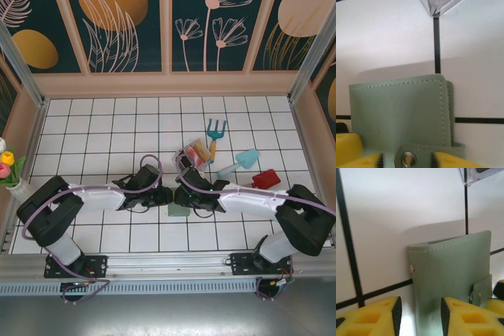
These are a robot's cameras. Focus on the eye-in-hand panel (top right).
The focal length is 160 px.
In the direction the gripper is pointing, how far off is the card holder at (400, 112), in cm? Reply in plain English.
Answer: The card holder at (400, 112) lies ahead of the gripper tips, along the gripper axis, by 2.3 cm.
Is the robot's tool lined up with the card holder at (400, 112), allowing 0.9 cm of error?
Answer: No.
